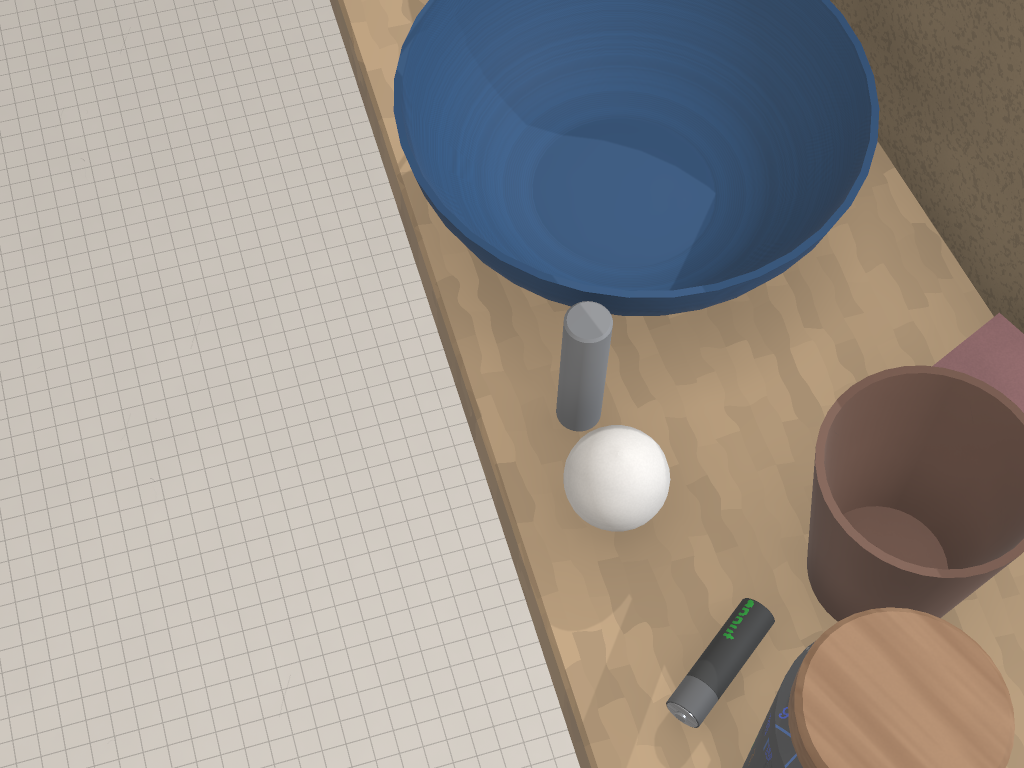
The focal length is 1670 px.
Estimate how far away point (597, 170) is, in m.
0.713
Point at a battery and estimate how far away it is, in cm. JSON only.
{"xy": [720, 662], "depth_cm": 59.4}
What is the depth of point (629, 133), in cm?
72.3
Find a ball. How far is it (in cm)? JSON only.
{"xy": [616, 478], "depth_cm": 60.3}
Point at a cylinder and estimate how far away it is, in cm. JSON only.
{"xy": [583, 365], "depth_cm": 60.9}
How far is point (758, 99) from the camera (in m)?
0.712
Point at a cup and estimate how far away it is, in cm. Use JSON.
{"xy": [915, 492], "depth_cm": 62.4}
